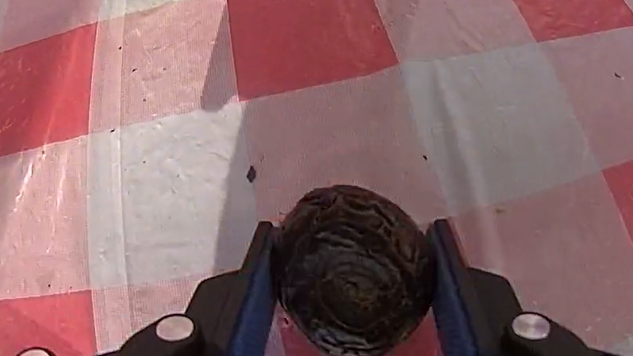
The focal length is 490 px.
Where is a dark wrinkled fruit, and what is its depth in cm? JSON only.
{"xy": [351, 262], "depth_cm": 9.9}
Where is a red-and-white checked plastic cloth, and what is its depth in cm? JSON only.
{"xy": [523, 44], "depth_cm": 17.9}
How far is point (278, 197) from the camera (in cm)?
14.6
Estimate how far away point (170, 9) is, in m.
0.187
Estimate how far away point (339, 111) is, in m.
0.162
